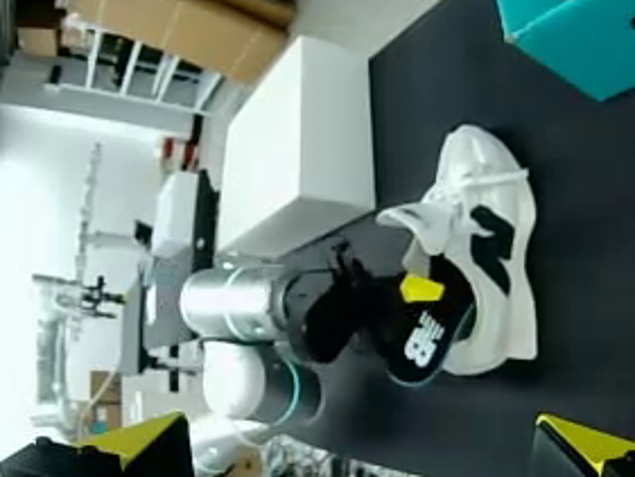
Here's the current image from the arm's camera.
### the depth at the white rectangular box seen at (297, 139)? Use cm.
approx. 72.5cm

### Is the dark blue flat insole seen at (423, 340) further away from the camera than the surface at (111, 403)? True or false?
false

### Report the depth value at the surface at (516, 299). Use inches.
approx. 18.3in

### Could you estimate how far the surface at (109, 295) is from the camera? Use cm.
approx. 179.4cm

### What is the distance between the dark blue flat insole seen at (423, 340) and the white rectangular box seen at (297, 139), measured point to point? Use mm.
approx. 390mm

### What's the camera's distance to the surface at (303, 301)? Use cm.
approx. 50.8cm

